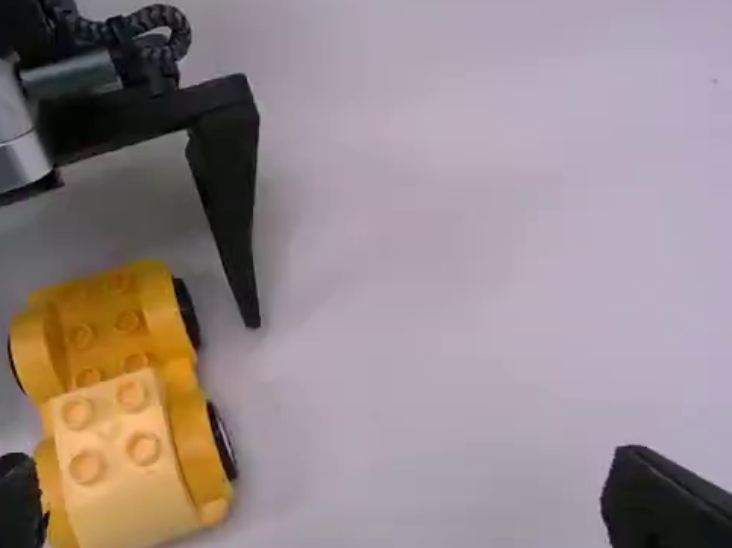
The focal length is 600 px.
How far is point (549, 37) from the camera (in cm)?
29.9
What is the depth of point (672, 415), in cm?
21.7
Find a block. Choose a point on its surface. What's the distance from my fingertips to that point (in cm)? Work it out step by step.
Where the fingertips would meet: pixel (325, 483), depth ≈ 9.5 cm
Block: pixel (115, 477), depth ≈ 16.6 cm
Forward = object depth − fingertip depth = 16.6 − 9.5 = 7.1 cm
Right of the fingertips ≈ -5.9 cm
Down from the fingertips ≈ 2.5 cm
Straight-line distance = √(forward² + right² + down²) = √(7.1² + (-5.9)² + 2.5²) = 9.6 cm
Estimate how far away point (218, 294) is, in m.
0.23
